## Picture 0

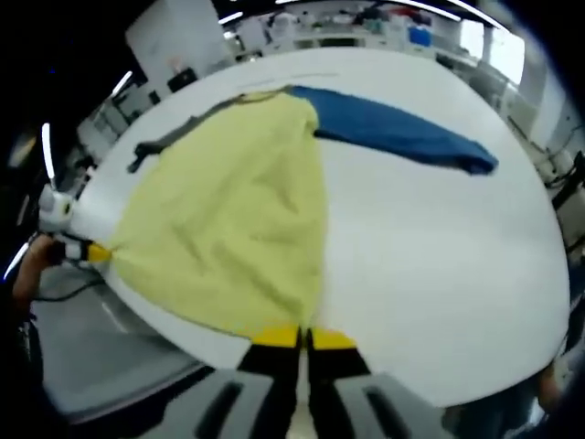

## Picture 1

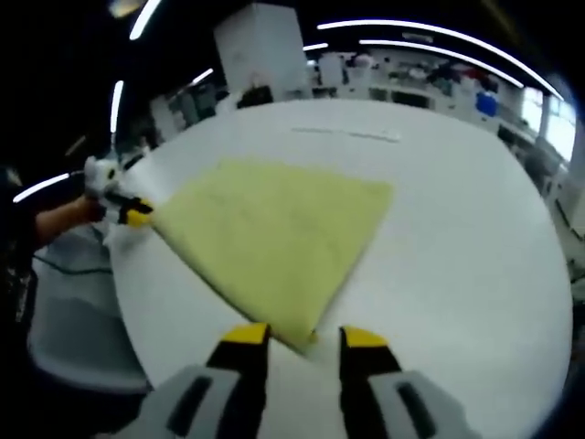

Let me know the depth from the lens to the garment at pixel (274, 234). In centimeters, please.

Depth: 21 cm.

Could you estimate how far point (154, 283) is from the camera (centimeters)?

About 19 cm.

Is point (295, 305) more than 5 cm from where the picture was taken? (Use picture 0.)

yep

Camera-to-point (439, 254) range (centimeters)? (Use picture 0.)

Close to 13 cm.

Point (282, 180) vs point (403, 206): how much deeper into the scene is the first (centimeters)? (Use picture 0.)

3 cm farther.

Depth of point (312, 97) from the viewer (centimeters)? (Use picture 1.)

That's 235 cm.

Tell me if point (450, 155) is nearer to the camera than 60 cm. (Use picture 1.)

yep

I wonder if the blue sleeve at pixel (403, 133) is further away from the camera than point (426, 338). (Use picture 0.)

yep

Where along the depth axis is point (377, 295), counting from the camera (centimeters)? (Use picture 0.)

It's 12 cm away.

